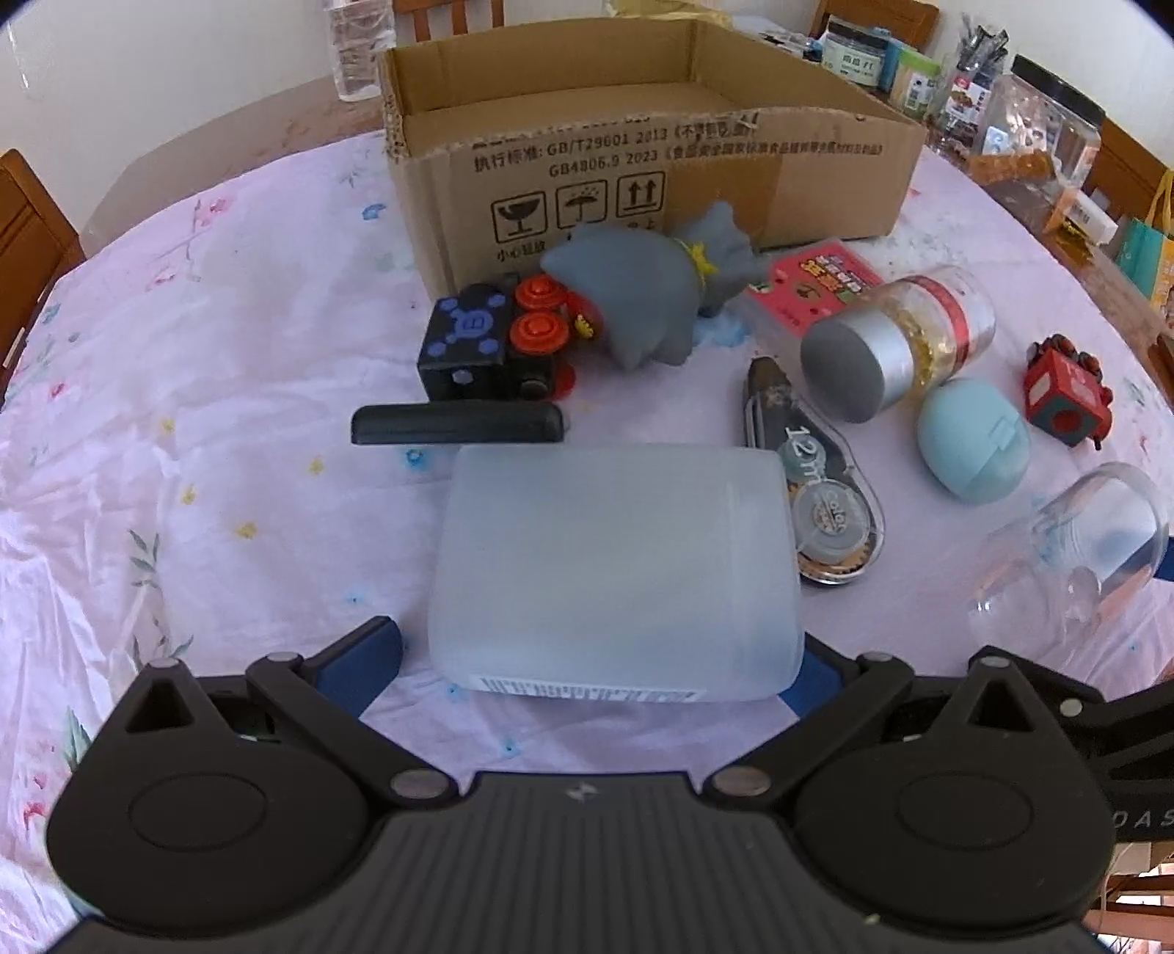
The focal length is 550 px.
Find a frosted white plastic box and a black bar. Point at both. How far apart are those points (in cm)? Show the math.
Frosted white plastic box: pixel (613, 573), depth ≈ 12.0 cm
Black bar: pixel (459, 426), depth ≈ 13.0 cm
Gap across the image ≈ 5.0 cm
Depth gap = 13.0 - 12.0 = 1.0 cm
Distance = √(gap across the image² + depth gap²) = √(5.0² + 1.0²) = 5.1 cm
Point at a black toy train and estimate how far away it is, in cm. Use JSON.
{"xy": [485, 338], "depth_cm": 16.9}
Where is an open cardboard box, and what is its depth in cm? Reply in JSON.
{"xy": [639, 147], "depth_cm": 16.9}
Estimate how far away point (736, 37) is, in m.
0.281
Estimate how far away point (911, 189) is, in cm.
29.6
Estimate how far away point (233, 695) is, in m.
0.078
